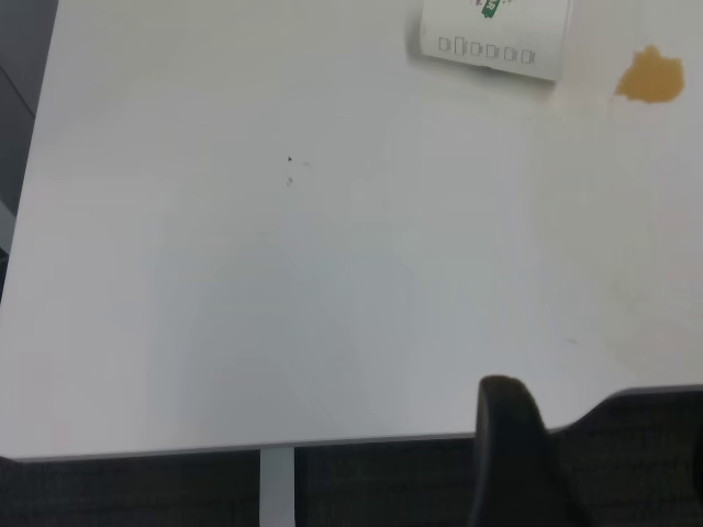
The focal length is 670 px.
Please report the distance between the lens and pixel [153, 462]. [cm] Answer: 125.9 cm
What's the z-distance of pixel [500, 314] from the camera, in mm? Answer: 507 mm
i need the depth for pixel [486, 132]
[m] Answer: 0.580 m
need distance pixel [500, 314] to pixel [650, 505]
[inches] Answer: 35.6 in
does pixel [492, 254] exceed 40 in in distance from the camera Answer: no
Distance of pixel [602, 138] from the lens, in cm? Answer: 57.5 cm
